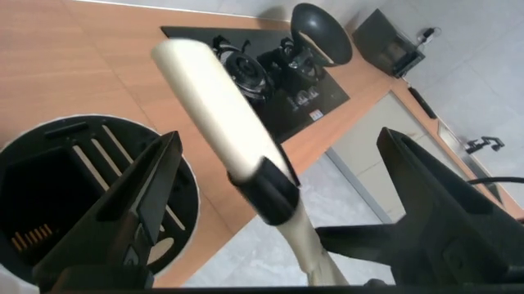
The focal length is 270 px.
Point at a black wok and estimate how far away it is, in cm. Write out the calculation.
Pixel: (322, 33)
Edges: (292, 13), (351, 60)
Size in the image = √((351 − 292)² + (60 − 13)²) = 75 px
True size ≈ 26.6 cm
Depth = focal length × true size ÷ size in the image = 270 × 26.6 ÷ 75 = 95.8 cm
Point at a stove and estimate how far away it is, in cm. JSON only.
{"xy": [270, 90], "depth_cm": 72.4}
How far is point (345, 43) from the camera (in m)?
0.961
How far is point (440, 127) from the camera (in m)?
1.606
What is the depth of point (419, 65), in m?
1.623
